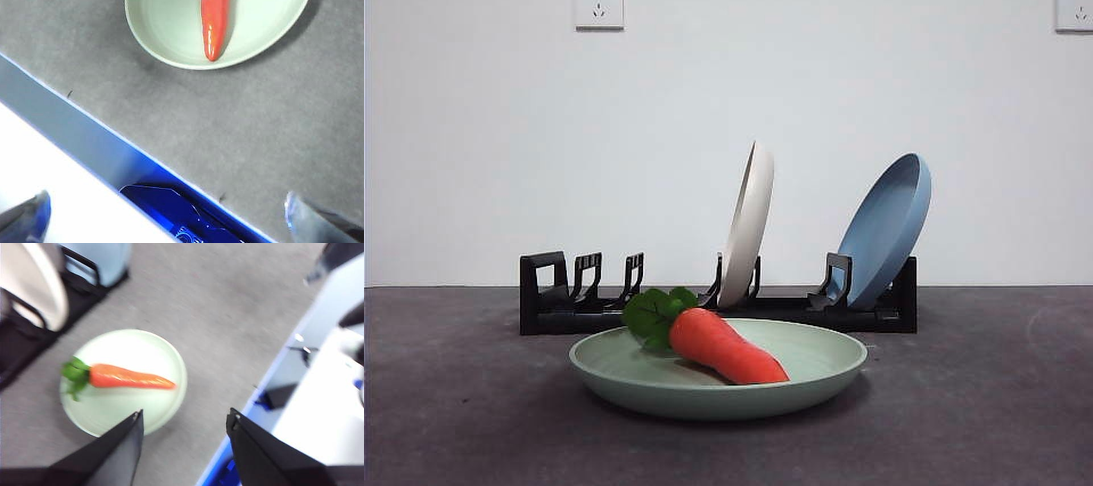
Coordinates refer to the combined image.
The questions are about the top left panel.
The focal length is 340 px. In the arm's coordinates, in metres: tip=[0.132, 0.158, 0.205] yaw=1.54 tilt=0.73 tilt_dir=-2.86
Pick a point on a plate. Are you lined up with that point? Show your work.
Plate: at (165, 6)
Going straight down, the gripper lands at: (227, 229)
Offset right in the image ≈ -0.060 m
Offset up in the image ≈ 0.247 m
Image right, in the arm's axes = (cos(yaw), sin(yaw)) = (cos(1.54), sin(1.54)) = (0.031, 1.000)
Image up, in the arm's axes = (-sin(yaw), cos(yaw)) = (-1.000, 0.031)
Move = offset right · image right + offset up · image up = -0.060 · (0.031, 1.000) + 0.247 · (-1.000, 0.031) = (-0.249, -0.052) m
Target = tip + move = (0.132, 0.158) + (-0.249, -0.052) = (-0.117, 0.106) m
Length of the move = √((-0.249)² + (-0.052)²) = 0.254 m
Lined up (within 0.02 m)? 0.254 ≥ 0.02, so no
